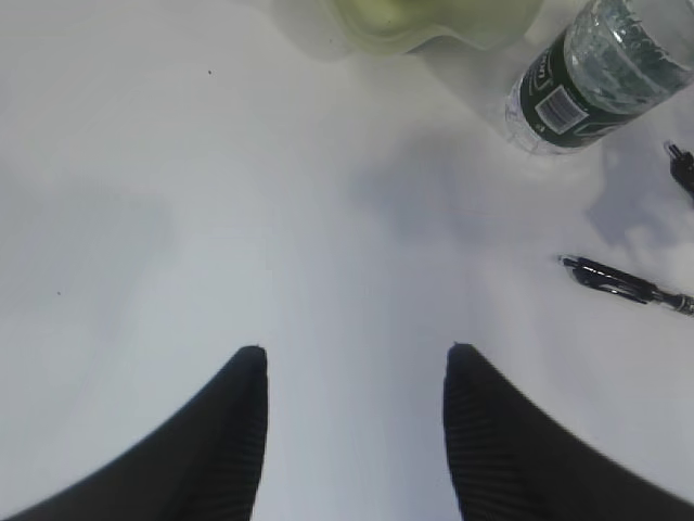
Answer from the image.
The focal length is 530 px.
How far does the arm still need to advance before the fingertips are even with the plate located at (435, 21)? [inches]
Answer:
Looks like 9.9 in.
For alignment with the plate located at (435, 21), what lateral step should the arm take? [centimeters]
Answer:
Best guess: 5.0 cm to the right.
